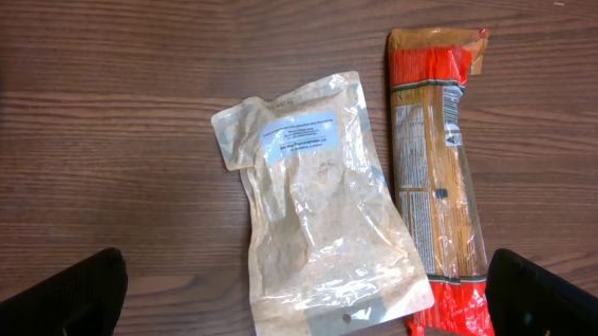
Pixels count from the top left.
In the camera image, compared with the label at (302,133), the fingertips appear lower.
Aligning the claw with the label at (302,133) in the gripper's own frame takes 0.2 cm to the right and 5.2 cm down.
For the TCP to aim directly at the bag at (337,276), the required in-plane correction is 3.2 cm to the right and 15.9 cm down.
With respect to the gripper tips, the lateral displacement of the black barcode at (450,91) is 13.6 cm to the right.
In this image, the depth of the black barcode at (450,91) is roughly 30.9 cm.
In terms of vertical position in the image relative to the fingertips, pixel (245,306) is further down.
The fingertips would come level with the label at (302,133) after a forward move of 21.0 cm.
